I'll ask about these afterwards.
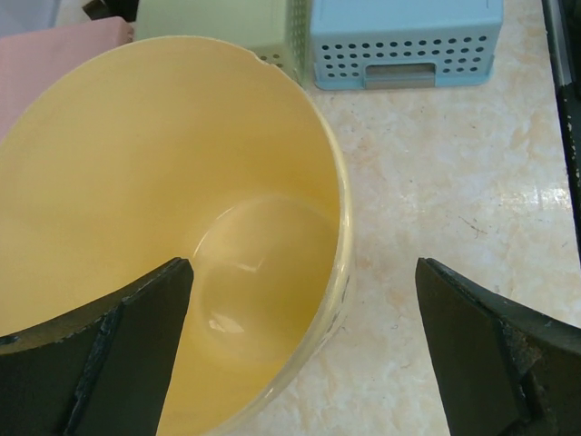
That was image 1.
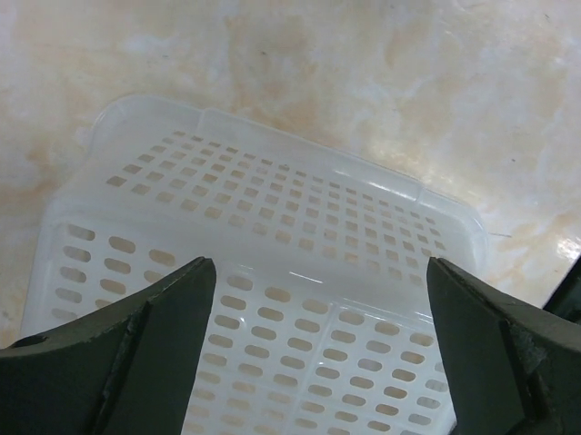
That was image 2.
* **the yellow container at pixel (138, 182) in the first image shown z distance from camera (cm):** 33.8
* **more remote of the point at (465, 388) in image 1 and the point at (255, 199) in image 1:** point at (255, 199) in image 1
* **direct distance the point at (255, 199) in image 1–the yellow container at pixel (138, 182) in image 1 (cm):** 11.5
